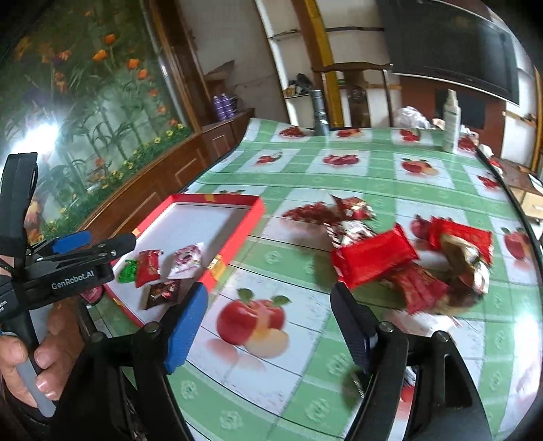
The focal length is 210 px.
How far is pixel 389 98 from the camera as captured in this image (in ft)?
2.673

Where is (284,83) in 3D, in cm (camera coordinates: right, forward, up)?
(11.2, 125.6, 107.0)

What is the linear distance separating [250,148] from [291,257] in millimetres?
487

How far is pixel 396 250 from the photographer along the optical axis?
0.216m

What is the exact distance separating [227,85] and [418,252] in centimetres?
196.7

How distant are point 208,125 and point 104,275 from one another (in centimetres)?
170.7

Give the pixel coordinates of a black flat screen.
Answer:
(455, 44)

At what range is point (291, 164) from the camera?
0.486 metres

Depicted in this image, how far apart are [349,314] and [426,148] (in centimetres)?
57.1

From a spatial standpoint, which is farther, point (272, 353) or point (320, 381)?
point (272, 353)

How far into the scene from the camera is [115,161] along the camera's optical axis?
0.895m

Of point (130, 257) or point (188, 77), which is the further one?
point (188, 77)

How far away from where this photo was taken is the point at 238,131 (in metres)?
1.510

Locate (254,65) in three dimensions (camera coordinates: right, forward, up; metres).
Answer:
(-0.123, 1.342, 1.367)

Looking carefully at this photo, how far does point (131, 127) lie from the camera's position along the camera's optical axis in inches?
37.83

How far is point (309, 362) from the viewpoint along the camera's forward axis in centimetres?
16.7

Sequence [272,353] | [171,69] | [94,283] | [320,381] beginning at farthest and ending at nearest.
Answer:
[171,69], [272,353], [320,381], [94,283]

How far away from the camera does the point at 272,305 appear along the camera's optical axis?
0.739ft
